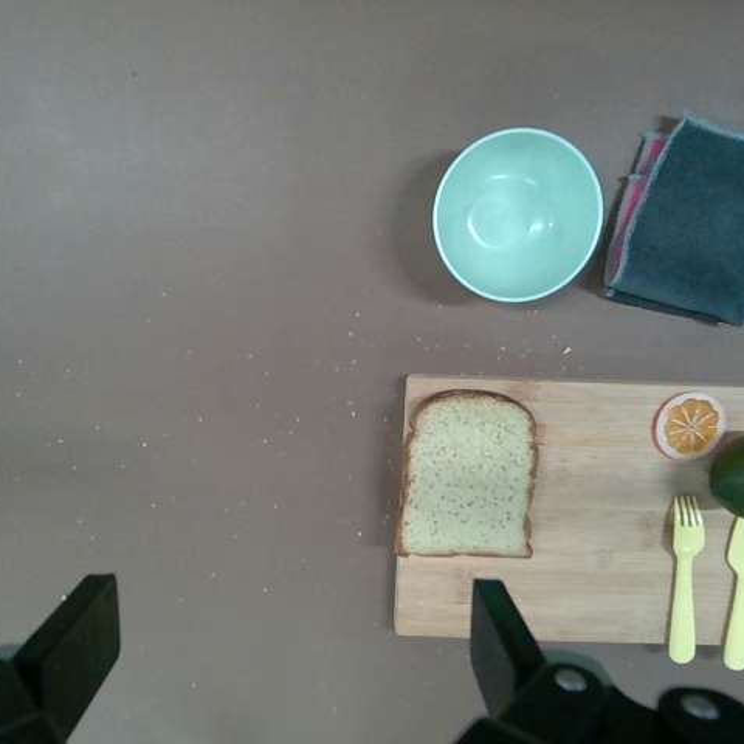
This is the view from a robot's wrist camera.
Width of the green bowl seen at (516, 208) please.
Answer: Approximately 118 mm.
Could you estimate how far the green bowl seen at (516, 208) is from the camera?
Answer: Approximately 457 mm.
